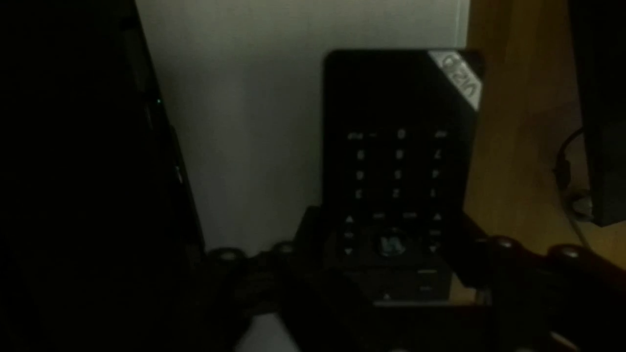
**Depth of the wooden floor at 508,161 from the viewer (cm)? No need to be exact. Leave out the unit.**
80

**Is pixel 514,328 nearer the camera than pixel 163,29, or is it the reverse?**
pixel 514,328

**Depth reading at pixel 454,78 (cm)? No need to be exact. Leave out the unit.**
13

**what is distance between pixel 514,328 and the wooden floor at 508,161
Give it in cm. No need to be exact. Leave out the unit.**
82

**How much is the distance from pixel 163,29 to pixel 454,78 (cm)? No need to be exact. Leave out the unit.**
12

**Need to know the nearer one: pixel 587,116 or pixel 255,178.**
pixel 255,178

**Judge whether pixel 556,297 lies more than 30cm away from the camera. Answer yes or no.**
no

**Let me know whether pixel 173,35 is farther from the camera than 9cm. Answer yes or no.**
yes

